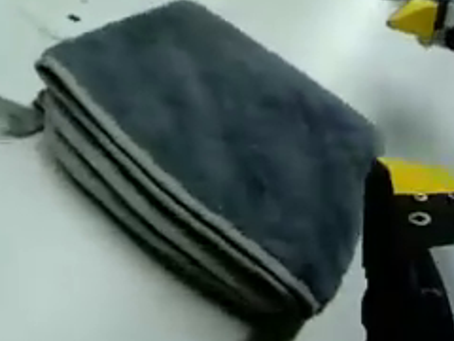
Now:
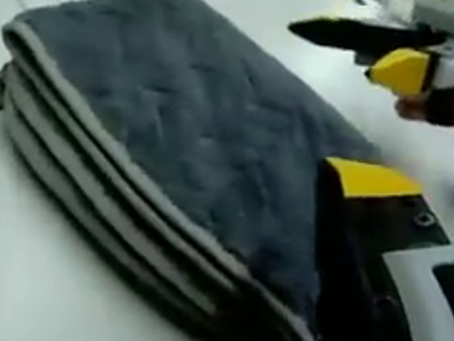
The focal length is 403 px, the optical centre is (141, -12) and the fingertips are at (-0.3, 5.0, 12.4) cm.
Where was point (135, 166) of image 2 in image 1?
[158, 167]
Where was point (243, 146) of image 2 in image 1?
[246, 143]
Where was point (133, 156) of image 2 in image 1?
[155, 159]
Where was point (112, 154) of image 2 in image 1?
[138, 160]
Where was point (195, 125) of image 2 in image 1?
[204, 129]
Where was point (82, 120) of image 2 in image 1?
[111, 134]
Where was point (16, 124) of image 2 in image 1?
[56, 142]
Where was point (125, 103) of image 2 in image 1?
[145, 116]
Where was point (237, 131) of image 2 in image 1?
[241, 130]
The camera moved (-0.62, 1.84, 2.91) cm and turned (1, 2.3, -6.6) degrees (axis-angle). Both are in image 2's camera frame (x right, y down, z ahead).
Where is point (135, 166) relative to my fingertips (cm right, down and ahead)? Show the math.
Match in image 1: (158, 167)
Lens distortion: significant, but it mostly cancels in the depth
Corrected for the turn = (158, 167) rotated by (-1, -2.3, 6.6) degrees = (121, 175)
Parallax in x = 121 - 135 = -14 px
Pixels from centre = 121 - 141 = -20 px
Depth = (focal length * move right - pixels from centre * move ahead) / parallax = (403 * (-0.62) - (-20) * 2.91) / (-14) = (-249.86 - (-58.2)) / (-14) = -191.66 / (-14) = 13.7 cm
Right of the camera ≈ -0.2 cm
Down from the camera ≈ 6.5 cm
Offset = (right, down, depth) - fingertips = (-0.2, 6.5, 13.7) - (-0.3, 5.0, 12.4) = (0.1, 1.5, 1.3) cm
Would the fingertips close on that exact spot? maybe
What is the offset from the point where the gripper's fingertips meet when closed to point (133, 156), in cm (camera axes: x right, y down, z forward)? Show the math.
Match in image 1: (155, 159)
Lens distortion: too large to triangulate
Depth by eye ≈ 13.6 cm
Right of the camera ≈ -0.3 cm
Down from the camera ≈ 6.0 cm
Offset = (right, down, depth) - fingertips = (-0.3, 6.0, 13.6) - (-0.3, 5.0, 12.4) = (0.0, 1.0, 1.2) cm
Would the fingertips close on that exact spot? maybe
